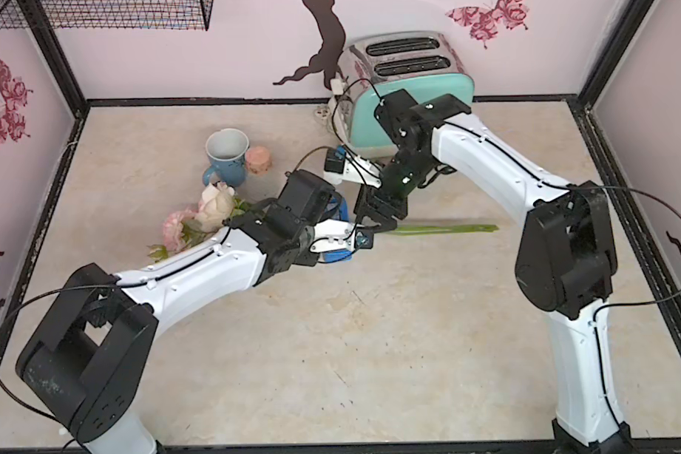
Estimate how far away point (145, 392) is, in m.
0.84
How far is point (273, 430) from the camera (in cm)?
79.9
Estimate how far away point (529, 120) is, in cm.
121.1
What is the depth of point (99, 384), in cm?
44.5
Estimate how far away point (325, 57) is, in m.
1.19
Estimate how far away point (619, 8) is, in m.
1.11
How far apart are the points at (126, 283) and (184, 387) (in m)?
0.43
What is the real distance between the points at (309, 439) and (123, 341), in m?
0.46
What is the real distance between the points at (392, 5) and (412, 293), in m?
0.57
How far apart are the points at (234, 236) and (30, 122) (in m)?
0.67
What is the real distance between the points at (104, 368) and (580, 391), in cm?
52.6
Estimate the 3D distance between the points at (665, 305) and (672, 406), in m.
0.19
